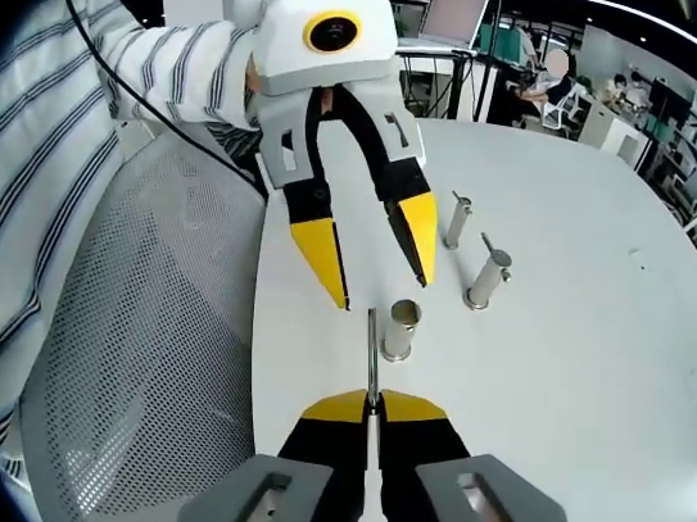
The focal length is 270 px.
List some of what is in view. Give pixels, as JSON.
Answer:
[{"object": "thin cotter pin", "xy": [372, 346]}, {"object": "laptop", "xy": [456, 12]}]

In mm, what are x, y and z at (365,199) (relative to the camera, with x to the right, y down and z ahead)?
(21, -80, 349)

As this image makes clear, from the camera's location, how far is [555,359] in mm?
193

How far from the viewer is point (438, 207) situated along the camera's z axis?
33.7cm

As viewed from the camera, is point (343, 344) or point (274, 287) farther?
point (274, 287)

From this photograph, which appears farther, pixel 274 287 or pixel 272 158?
pixel 274 287

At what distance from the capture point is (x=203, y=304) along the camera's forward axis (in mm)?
235

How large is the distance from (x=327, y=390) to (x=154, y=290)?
0.567 feet

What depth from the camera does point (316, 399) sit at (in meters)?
0.19

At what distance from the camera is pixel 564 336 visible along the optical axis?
20.7 cm

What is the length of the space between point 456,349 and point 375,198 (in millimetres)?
218

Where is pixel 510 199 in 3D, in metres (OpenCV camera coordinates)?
(0.242, -0.095, 0.351)

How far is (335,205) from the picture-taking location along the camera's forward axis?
34.3 cm

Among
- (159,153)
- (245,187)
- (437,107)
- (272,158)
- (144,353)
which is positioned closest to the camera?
(272,158)

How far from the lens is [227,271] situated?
274 mm

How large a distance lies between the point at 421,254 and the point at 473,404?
140 millimetres

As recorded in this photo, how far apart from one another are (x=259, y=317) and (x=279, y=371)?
0.06m

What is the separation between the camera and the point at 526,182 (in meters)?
0.39
